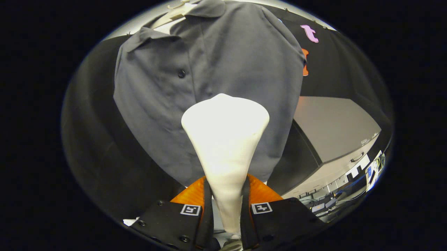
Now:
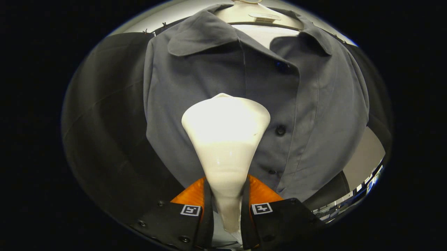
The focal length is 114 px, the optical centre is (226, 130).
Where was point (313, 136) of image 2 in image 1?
[214, 75]
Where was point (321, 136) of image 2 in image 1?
[225, 75]
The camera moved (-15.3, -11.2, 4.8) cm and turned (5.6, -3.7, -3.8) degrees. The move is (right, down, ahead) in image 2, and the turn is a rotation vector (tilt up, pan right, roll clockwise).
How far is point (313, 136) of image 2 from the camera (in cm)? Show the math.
Match in image 1: (214, 75)
Lens distortion: too large to triangulate
Depth by eye ≈ 15.5 cm
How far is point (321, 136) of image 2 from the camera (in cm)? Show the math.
Match in image 1: (225, 75)
Lens distortion: too large to triangulate
Depth by eye ≈ 15.5 cm
